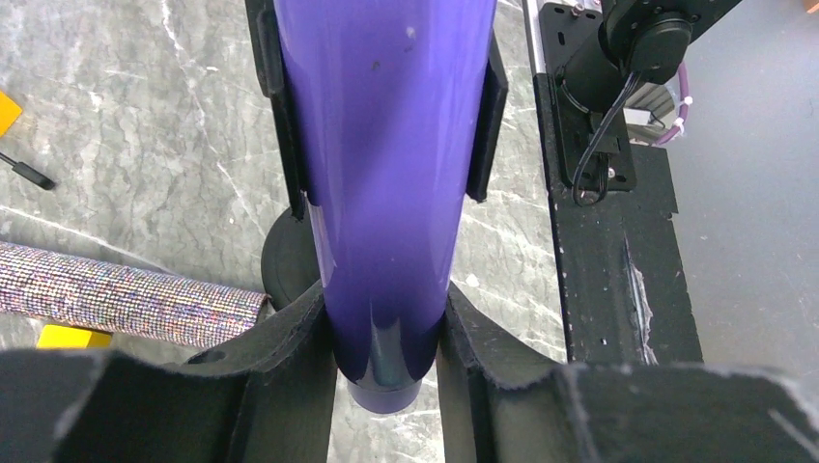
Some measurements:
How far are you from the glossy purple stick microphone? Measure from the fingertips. around 0.097 meters
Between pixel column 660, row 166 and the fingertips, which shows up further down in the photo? the fingertips
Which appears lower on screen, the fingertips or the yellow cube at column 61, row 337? the yellow cube at column 61, row 337
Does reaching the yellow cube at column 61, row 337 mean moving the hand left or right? left
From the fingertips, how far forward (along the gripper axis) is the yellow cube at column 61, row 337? around 0.019 meters
